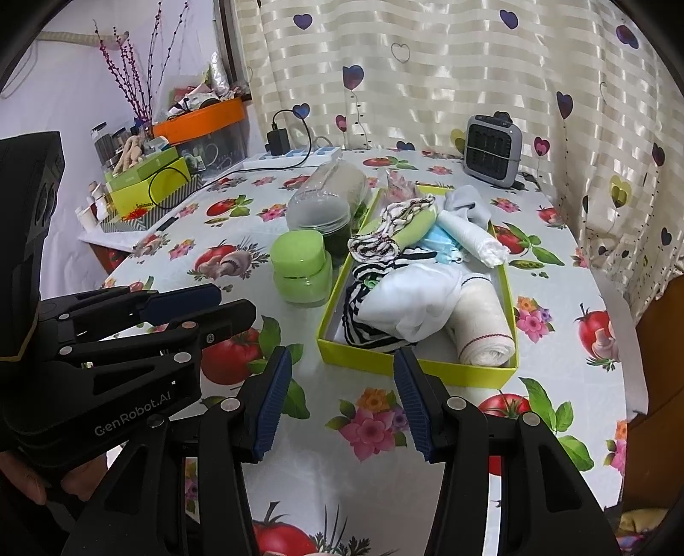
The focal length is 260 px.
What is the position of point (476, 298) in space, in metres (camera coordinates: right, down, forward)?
(0.102, 0.009, 0.179)

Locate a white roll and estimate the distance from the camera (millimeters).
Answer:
[470,238], 221 millimeters

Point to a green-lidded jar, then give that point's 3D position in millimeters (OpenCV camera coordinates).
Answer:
(302, 267), at (-32, -16, 221)

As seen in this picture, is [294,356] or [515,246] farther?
[515,246]

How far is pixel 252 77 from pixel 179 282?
0.633m

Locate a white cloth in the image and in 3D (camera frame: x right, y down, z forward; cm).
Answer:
[419,300], at (5.1, 0.9, 16.6)

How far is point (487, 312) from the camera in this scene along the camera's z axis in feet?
0.551

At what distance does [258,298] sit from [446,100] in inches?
23.03

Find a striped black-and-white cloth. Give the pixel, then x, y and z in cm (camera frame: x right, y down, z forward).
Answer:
(376,267), at (3.2, -1.7, 22.9)

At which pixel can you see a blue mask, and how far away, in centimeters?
(440, 244), 25.8 centimeters

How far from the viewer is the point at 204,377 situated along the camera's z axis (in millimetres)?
210

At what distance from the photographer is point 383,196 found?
0.372 meters

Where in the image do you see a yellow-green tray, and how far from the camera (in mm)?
(372, 357), 184 mm

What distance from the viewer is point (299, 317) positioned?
250mm

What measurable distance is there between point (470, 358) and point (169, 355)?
17.6 centimetres

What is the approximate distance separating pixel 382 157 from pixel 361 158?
5.3 centimetres

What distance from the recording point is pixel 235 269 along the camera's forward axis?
0.318 meters

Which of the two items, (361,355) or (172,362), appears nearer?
(172,362)

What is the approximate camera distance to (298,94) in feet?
1.817

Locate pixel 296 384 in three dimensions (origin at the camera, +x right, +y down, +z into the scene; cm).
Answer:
(-3.6, 7.9, 20.0)

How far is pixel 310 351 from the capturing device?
0.728ft

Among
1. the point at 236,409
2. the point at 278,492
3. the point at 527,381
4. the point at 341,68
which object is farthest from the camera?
the point at 341,68

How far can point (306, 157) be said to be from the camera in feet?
1.834
